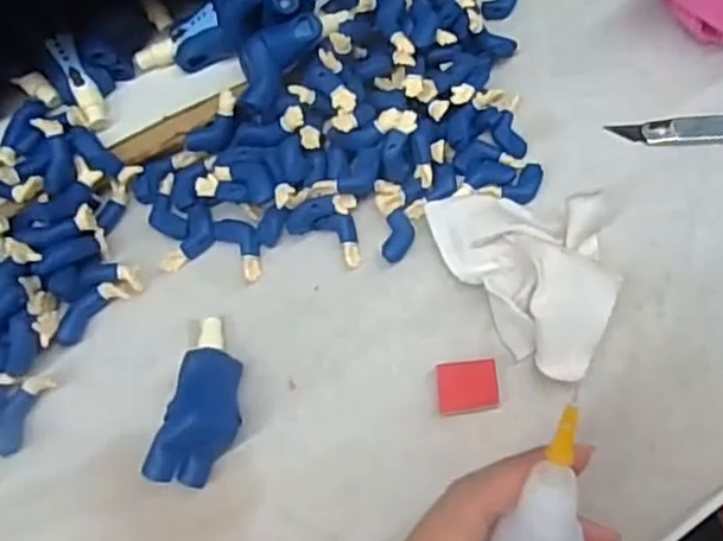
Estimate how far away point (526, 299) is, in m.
0.28
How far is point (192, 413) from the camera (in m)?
0.25
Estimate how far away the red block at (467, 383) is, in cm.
27.5
